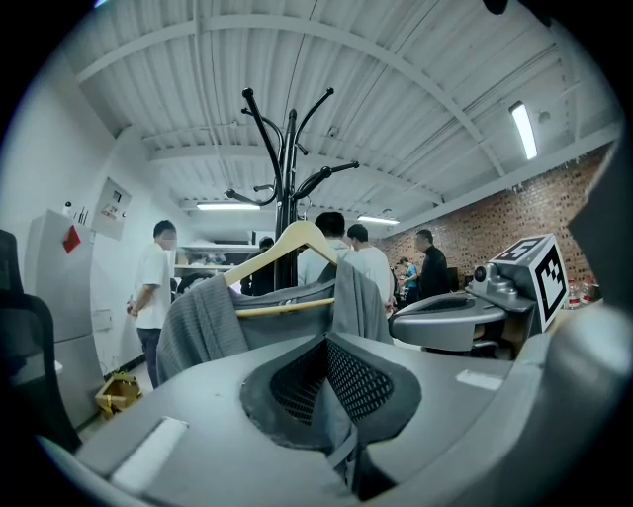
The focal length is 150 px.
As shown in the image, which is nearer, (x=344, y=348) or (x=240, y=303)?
(x=344, y=348)

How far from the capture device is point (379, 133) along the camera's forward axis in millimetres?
1460

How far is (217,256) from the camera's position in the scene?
115.27 inches

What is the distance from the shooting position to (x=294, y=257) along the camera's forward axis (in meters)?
0.312

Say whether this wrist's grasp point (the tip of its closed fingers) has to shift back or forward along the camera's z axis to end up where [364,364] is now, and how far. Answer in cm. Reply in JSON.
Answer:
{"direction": "back", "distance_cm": 4.5}

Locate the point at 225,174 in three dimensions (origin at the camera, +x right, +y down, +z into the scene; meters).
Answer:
(-1.496, -1.267, 1.975)

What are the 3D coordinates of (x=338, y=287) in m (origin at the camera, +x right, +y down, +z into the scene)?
(0.039, 0.066, 0.290)

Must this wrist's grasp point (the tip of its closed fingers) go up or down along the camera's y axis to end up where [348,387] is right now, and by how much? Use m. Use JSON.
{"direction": "down", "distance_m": 0.029}

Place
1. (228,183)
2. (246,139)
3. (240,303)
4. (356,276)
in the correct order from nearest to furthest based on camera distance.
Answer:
(240,303)
(356,276)
(246,139)
(228,183)

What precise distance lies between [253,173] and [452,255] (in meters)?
3.987

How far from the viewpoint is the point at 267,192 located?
274.1 centimetres

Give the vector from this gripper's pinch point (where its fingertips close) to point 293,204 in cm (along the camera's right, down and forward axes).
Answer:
(-6.5, -16.4, 20.9)

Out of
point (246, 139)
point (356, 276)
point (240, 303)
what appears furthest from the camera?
point (246, 139)

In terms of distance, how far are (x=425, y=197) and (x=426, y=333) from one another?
3.310 metres

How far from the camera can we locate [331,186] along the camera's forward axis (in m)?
2.622

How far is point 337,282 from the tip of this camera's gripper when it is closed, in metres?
0.185

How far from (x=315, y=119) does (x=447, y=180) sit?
255.3 centimetres

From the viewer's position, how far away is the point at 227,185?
7.496 feet

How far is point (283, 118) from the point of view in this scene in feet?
4.185

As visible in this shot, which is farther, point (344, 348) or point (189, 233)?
point (189, 233)

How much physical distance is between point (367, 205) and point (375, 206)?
0.611ft

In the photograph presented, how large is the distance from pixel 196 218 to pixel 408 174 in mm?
4535

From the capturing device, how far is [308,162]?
1811 millimetres

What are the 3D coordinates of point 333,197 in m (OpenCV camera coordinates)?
(0.306, -1.188, 2.991)

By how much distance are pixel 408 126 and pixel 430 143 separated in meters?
0.461

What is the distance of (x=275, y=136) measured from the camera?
151.5 centimetres

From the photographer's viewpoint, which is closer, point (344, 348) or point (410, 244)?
point (344, 348)
